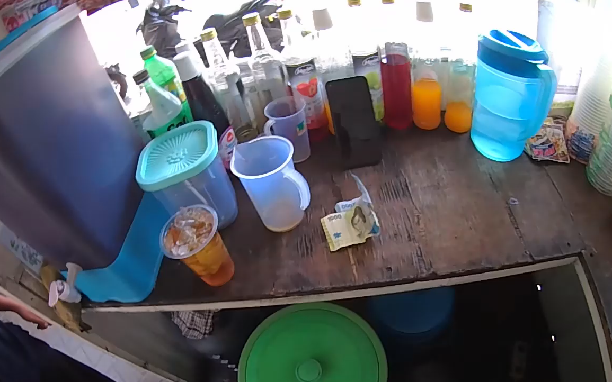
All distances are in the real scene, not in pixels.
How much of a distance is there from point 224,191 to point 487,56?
49.9 cm

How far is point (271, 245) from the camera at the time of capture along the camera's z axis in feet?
1.70

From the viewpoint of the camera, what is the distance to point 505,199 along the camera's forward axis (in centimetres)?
49.2

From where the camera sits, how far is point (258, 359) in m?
0.68

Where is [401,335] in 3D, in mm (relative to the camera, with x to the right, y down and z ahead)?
(240, 348, 726)

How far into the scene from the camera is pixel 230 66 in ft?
1.85

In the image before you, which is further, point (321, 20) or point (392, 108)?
point (392, 108)

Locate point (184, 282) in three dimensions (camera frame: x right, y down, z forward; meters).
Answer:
(-0.200, 0.147, 0.498)

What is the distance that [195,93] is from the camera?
51.0 cm

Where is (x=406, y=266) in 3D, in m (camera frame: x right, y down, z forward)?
(0.146, 0.105, 0.447)

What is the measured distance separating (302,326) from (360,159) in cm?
76.7

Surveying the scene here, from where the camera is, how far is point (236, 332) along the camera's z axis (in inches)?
37.09

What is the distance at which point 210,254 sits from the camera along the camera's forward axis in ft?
1.43

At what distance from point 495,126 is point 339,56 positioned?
12.19 inches

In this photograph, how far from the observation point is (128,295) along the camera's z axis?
0.48 meters

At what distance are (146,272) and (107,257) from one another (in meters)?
0.10

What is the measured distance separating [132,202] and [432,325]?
760mm

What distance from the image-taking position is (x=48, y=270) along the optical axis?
19.19 inches

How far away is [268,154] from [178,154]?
145 mm
